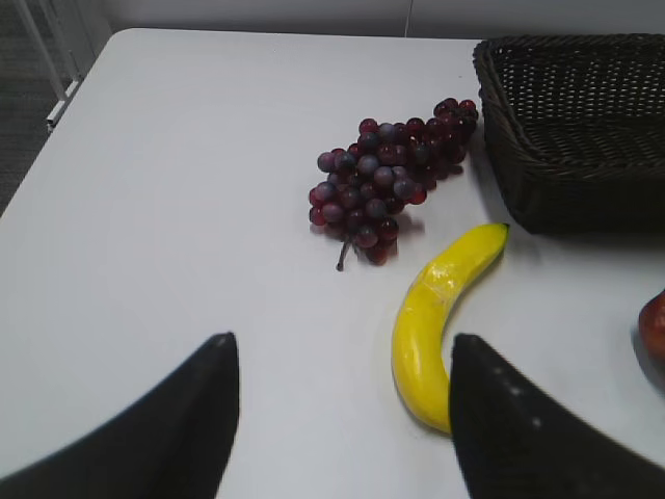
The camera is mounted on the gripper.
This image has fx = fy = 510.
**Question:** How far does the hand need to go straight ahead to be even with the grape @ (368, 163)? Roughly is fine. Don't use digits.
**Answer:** thirty-three centimetres

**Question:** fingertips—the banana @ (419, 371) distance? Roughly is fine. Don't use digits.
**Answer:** twenty-three centimetres

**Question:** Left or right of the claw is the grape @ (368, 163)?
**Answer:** right

